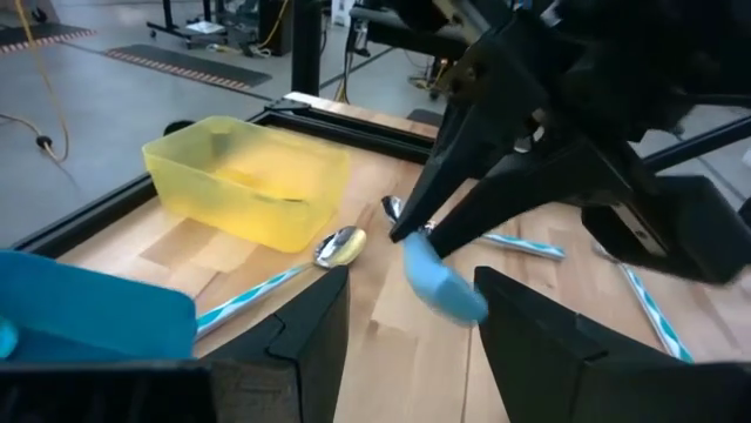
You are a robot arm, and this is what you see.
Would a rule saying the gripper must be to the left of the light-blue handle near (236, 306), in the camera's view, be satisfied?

no

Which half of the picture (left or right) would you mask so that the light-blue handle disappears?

left

